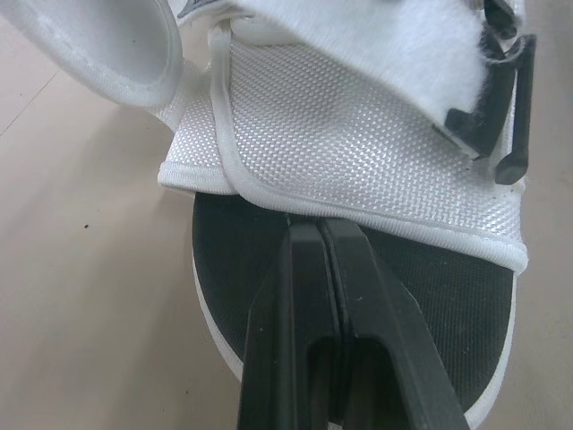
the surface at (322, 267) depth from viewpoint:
6.5 centimetres.
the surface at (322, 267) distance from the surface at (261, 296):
1.2 centimetres.
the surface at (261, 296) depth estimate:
6.3 centimetres.
